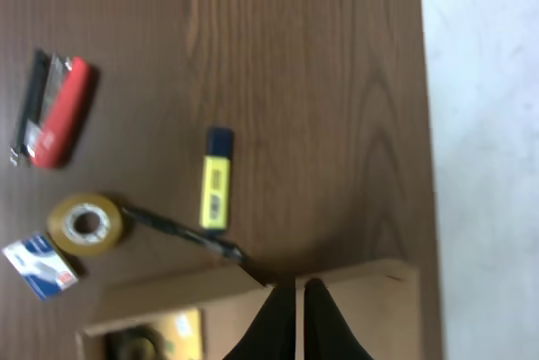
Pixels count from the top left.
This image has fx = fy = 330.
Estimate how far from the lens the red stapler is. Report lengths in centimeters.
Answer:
27.9 cm
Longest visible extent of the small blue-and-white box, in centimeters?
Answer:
5.5 cm
